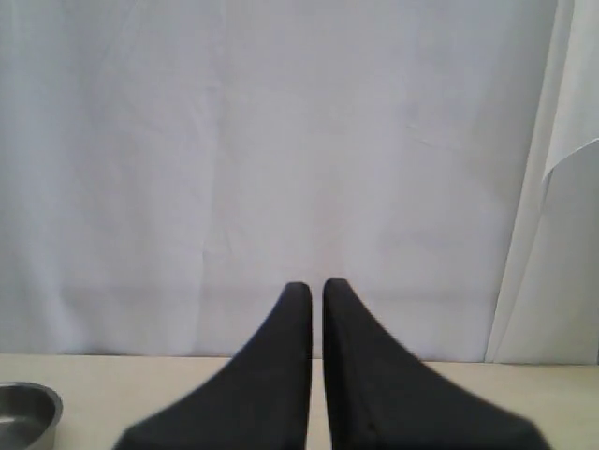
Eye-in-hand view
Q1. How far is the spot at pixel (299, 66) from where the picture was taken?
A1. Somewhere near 67.0 cm.

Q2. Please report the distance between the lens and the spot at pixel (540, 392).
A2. I'd say 68.3 cm.

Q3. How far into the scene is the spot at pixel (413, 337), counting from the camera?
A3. Somewhere near 76.0 cm.

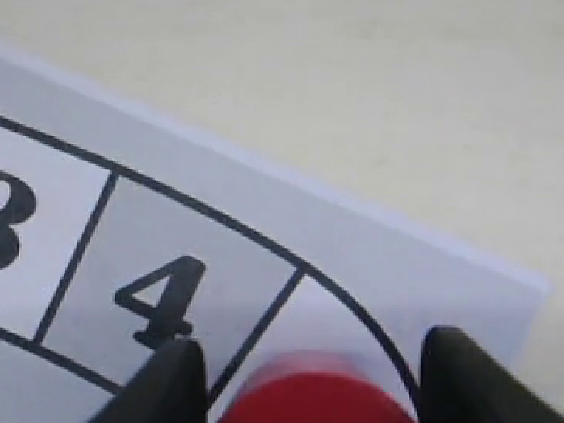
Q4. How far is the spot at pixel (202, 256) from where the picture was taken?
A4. Somewhere near 17.9 cm.

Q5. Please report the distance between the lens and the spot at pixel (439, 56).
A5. I'd say 18.1 cm.

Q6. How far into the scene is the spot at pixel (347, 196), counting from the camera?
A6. Somewhere near 17.9 cm.

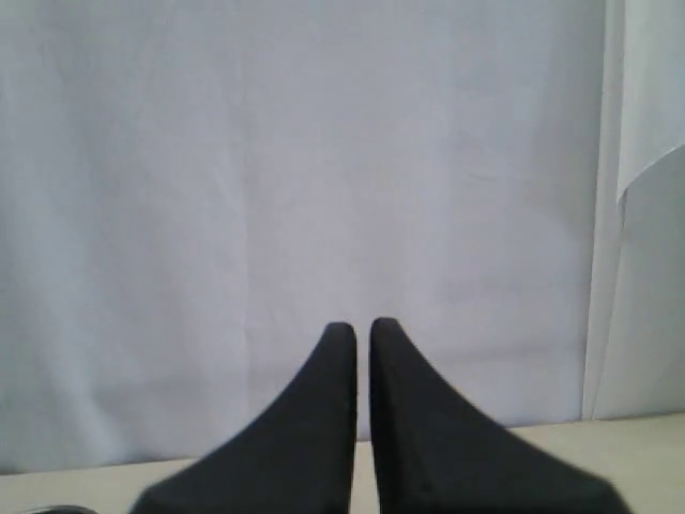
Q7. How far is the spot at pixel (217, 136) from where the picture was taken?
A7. Somewhere near 69.2 cm.

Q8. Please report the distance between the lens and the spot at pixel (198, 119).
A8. I'd say 68.8 cm.

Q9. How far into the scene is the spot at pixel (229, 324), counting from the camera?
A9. Somewhere near 73.9 cm.

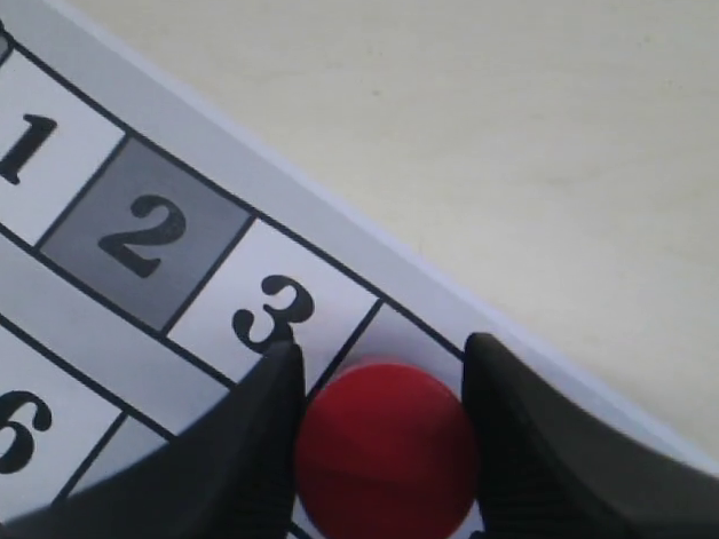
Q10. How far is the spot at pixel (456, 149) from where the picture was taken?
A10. Somewhere near 17.1 cm.

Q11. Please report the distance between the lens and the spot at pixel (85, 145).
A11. I'd say 17.2 cm.

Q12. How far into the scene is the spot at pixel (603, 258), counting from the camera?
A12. Somewhere near 16.8 cm.

